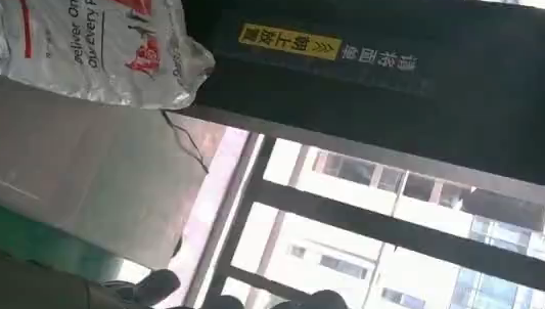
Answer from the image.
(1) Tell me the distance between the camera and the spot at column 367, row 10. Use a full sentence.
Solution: The distance between the camera and the spot at column 367, row 10 comes out to 0.385 m.
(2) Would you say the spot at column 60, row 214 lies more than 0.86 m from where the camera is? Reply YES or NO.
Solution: NO
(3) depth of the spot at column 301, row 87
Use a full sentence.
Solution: Relative to the camera, the spot at column 301, row 87 sits at a depth of 0.375 m.
